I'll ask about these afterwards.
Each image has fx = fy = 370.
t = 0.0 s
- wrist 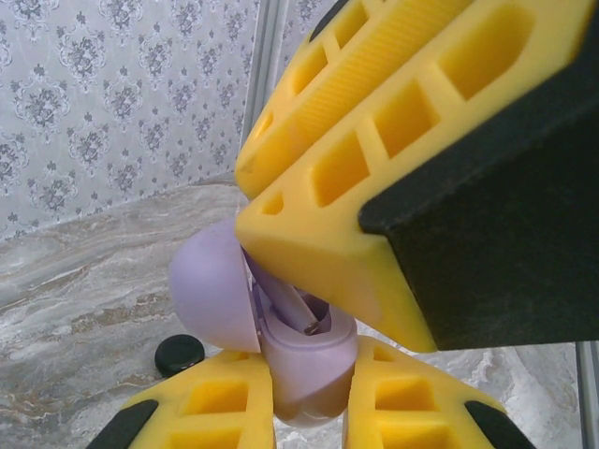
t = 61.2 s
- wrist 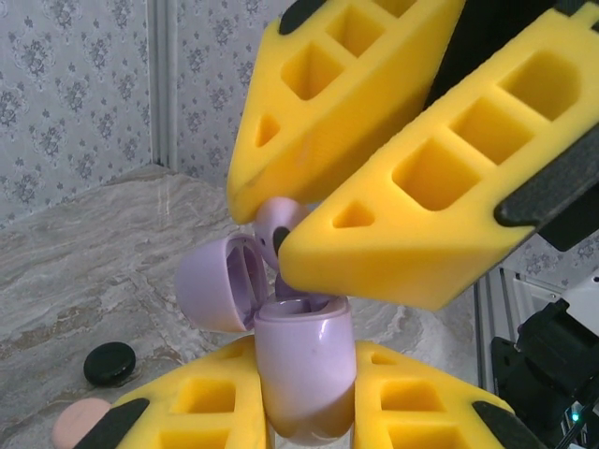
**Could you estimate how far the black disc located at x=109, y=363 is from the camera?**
37.8 cm

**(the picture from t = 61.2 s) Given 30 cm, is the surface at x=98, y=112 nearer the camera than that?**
no

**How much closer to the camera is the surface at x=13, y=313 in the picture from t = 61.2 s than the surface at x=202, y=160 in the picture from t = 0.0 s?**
34.6 cm

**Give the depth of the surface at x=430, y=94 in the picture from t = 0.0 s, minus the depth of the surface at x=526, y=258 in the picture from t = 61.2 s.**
-63.7 cm

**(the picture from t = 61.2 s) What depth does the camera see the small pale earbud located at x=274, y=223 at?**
7.3 cm

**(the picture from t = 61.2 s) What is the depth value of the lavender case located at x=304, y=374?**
6.5 cm

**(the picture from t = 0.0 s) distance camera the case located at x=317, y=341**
7.5 cm

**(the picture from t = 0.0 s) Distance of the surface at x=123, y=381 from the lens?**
35.3 cm

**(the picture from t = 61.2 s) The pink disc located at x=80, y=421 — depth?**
32.6 cm

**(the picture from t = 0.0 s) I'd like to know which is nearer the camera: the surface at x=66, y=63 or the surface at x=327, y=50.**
the surface at x=327, y=50

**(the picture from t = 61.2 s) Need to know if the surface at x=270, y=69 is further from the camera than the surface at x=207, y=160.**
no

